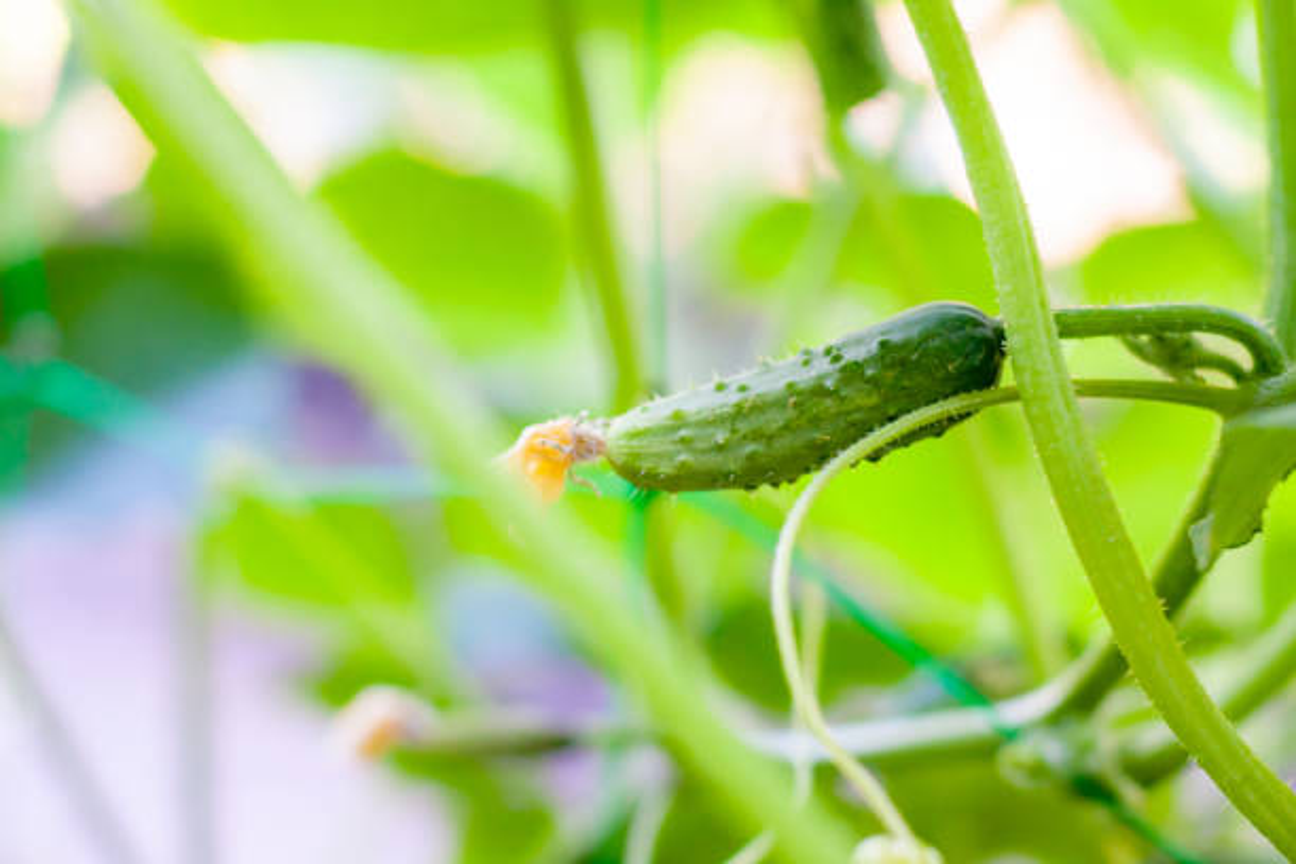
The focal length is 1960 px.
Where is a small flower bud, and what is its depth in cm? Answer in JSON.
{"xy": [382, 723], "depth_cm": 47.4}
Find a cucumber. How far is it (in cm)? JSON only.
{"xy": [807, 405], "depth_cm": 32.4}
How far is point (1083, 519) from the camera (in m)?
0.31
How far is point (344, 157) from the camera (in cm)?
67.4
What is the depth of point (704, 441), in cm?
32.6
